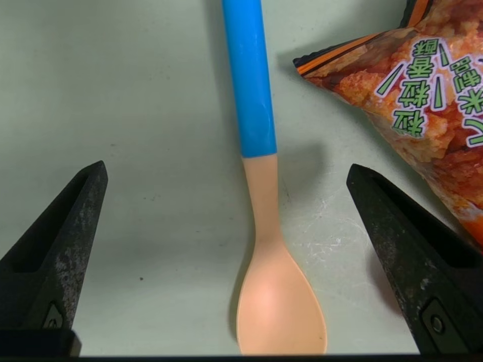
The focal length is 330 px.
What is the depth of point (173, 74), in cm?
13.9
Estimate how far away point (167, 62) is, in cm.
13.8
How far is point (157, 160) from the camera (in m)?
0.145
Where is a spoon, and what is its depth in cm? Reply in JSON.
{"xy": [281, 322], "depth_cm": 15.2}
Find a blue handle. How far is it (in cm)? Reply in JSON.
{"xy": [252, 118], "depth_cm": 12.7}
